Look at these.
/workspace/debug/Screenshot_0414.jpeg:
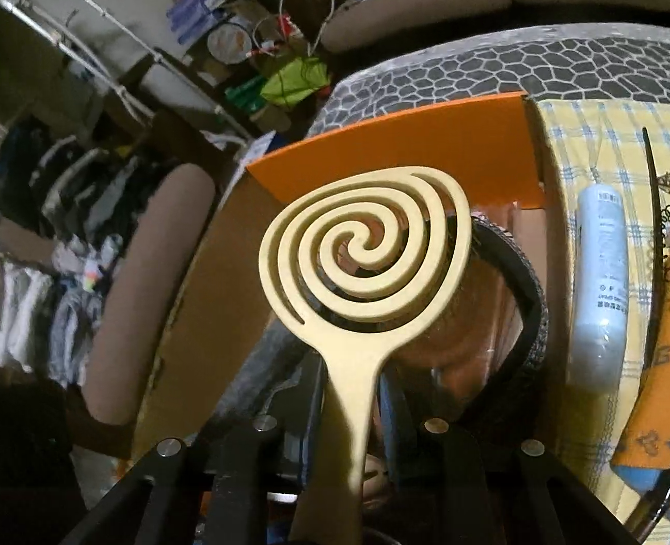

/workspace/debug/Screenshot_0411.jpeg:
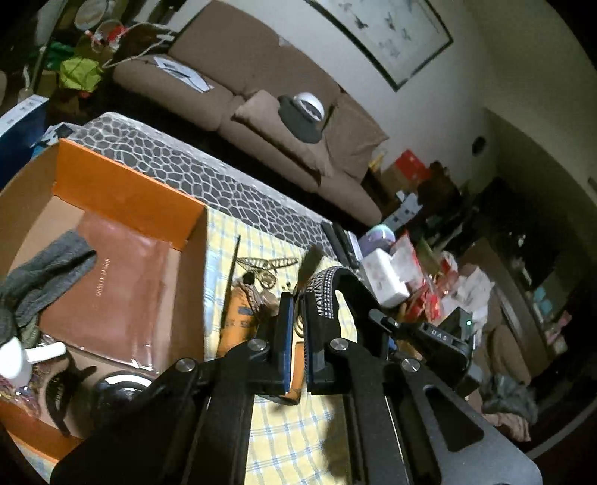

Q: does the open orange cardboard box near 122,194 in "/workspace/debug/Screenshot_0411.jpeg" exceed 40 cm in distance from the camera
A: nope
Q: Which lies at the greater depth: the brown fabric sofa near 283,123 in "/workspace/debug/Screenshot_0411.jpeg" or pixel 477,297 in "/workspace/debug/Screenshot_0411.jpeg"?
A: Pixel 477,297 in "/workspace/debug/Screenshot_0411.jpeg" sits farther back.
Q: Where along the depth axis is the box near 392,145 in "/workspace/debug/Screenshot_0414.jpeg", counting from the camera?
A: Approximately 19.1 cm.
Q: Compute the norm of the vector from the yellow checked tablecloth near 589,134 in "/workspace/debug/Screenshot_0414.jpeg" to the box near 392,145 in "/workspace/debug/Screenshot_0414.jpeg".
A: Close to 17.1 cm.
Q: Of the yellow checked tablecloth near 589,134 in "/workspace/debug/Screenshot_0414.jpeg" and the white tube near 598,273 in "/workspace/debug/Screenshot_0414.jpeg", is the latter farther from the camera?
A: nope
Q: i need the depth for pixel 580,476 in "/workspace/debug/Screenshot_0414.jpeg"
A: It's about 10.1 cm away.
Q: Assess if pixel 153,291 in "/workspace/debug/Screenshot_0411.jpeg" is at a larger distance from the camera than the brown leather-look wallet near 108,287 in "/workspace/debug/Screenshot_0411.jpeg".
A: yep
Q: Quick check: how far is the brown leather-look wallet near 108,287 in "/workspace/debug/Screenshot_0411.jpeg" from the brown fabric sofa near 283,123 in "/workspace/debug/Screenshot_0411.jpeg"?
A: Just about 97.4 cm.
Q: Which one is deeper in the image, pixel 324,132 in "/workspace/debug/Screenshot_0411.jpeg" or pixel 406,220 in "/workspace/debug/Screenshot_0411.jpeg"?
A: Pixel 406,220 in "/workspace/debug/Screenshot_0411.jpeg" is the farther one.
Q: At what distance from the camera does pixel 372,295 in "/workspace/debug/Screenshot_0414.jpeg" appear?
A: The depth is 11.7 cm.
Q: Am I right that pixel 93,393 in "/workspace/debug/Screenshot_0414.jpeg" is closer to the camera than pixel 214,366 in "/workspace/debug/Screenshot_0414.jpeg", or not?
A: nope
